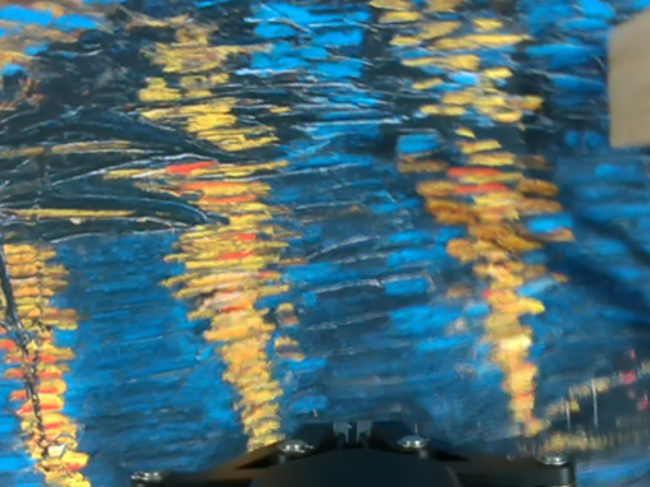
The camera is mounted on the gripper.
[INFO] the spot at pixel column 175, row 465 / the spot at pixel column 234, row 169 distance (inches): 6.4
[INFO] the spot at pixel column 547, row 261 distance from lens (inches): 14.1
[INFO] camera range to the spot at pixel column 258, row 193 (inches): 14.2
